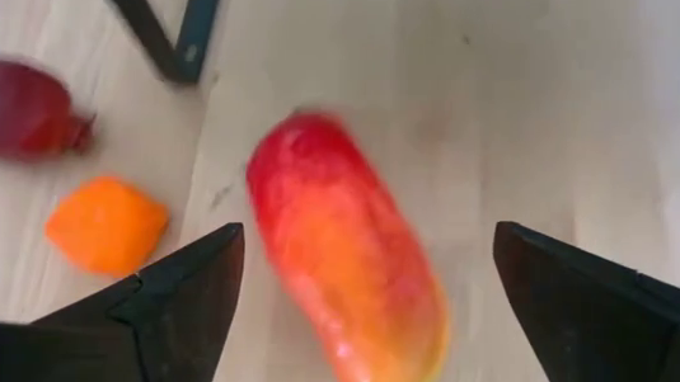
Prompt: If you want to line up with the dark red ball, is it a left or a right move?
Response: Left

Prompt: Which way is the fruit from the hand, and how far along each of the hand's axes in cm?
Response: Left: 0.4 cm, down: 2.0 cm and forward: 2.3 cm

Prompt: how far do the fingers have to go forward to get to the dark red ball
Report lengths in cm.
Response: 6.1 cm

